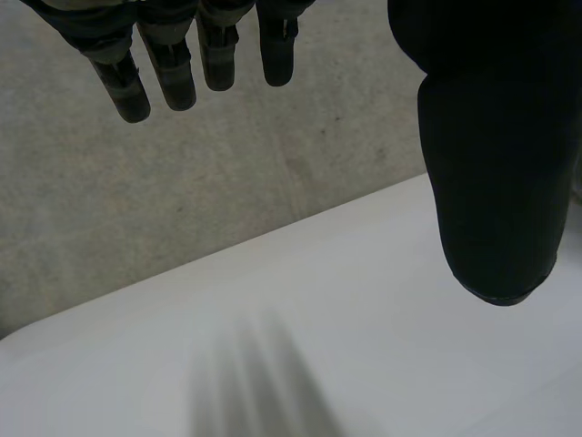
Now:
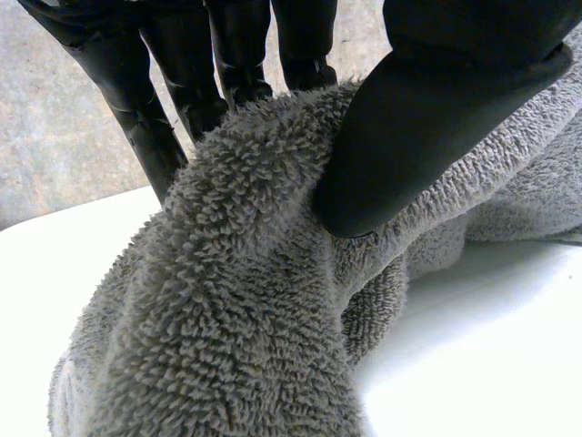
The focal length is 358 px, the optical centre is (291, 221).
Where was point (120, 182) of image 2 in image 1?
[126, 275]
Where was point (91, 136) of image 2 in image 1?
[96, 232]
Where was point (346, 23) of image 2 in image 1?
[338, 102]
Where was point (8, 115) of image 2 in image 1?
[16, 220]
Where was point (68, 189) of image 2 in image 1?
[74, 287]
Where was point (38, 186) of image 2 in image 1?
[44, 286]
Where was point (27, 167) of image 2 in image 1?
[33, 269]
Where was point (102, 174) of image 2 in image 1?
[107, 268]
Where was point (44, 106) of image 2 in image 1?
[51, 209]
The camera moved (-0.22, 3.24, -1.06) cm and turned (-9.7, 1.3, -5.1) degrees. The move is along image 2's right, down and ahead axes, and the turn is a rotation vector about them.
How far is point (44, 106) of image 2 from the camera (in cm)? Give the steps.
Match in image 1: (51, 209)
Lens distortion: small
Without the rotation = (51, 209) rotated by (9.7, -1.3, 5.1) degrees = (37, 124)
Parallax in y = 124 - 106 = 18 px
Pixels from centre = 124 - 221 = -97 px
Depth = (focal length * move down - pixels from centre * move ahead) / parallax = (358 * 3.24 - (-97) * (-1.06)) / 18 = (1159.92 - 102.82) / 18 = 1057.1 / 18 = 58.7 cm
